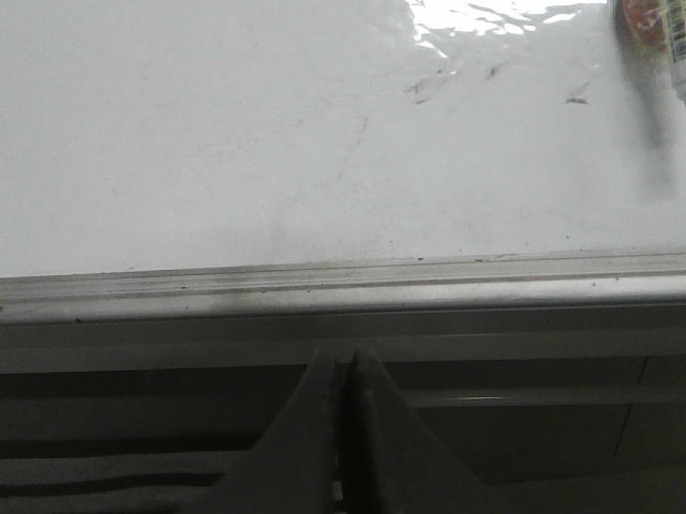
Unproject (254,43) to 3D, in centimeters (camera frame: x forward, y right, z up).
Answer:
(22.4, -3.8, 8.1)

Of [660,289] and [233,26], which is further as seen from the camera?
[233,26]

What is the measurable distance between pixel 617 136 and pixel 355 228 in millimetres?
107

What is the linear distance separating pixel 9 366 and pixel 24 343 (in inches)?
0.54

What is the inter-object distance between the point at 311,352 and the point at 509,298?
7.9 centimetres

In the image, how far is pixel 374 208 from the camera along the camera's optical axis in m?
0.21

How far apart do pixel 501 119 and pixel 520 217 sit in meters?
0.04

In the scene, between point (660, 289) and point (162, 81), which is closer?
point (660, 289)

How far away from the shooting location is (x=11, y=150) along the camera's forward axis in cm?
22.9

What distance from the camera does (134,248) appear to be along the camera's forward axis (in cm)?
22.0

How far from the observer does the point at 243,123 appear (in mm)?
221

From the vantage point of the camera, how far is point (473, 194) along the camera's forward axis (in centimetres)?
20.8

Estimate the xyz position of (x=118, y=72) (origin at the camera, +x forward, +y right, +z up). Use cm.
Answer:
(22.9, -9.7, 7.0)

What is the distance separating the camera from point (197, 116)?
223mm

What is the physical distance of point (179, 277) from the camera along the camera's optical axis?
0.709 ft

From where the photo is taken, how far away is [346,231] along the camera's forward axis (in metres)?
0.21

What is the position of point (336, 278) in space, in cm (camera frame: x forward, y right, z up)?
(21.0, -0.3, -1.7)

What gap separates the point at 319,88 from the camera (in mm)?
220

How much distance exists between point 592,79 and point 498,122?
1.54 inches

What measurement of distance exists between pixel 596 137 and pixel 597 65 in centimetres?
2.9

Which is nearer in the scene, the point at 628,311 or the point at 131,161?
the point at 628,311
